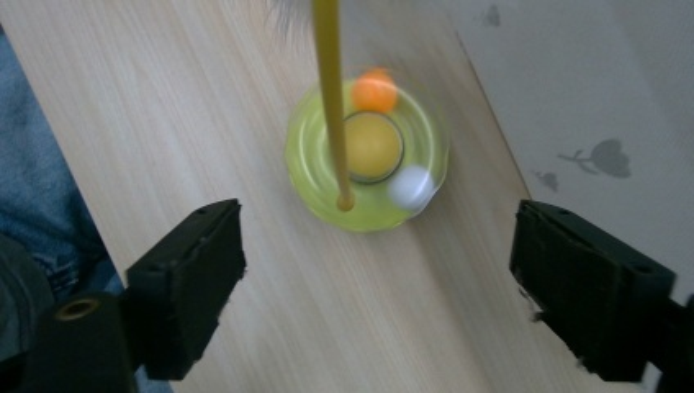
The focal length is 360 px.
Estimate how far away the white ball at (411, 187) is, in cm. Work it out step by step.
Actual size: about 2.1 cm
Opposite edges: (399, 206), (424, 169)
Apparent size = sqrt((424 - 399)^2 + (206 - 169)^2) = 45 px
Distance from the camera = focal length * actual size / apparent size = 360 * 2.1 / 45 = 16.8 cm
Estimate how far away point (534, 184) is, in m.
0.22
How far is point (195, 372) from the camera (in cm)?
22.7
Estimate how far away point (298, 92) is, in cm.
23.6
